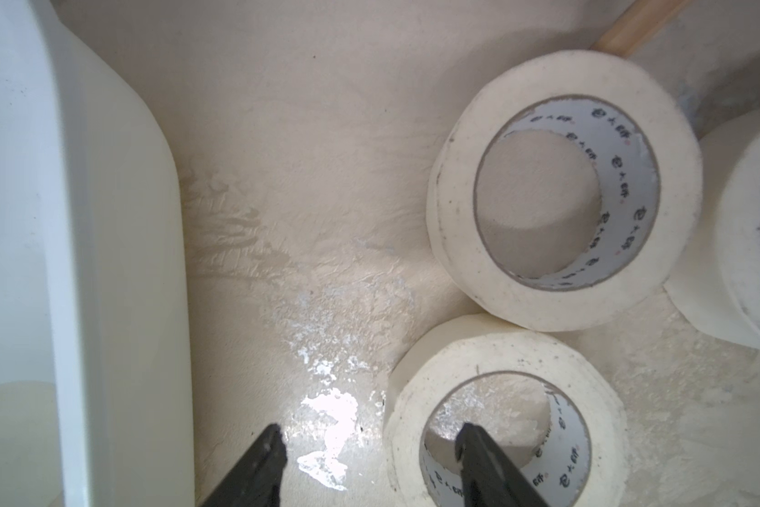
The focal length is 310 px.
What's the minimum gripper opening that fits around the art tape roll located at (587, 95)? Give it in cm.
I'd put it at 11.3 centimeters.
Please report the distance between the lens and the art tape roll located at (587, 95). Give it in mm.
Around 134 millimeters.
